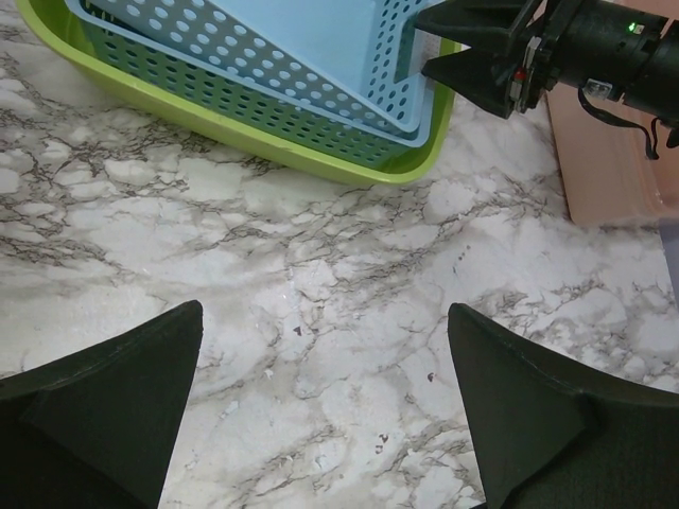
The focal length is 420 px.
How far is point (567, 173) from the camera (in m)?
0.553
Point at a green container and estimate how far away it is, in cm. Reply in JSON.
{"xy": [48, 18], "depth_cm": 28.9}
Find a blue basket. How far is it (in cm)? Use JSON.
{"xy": [277, 113], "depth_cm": 36.3}
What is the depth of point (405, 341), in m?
0.433
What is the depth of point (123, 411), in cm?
9.6
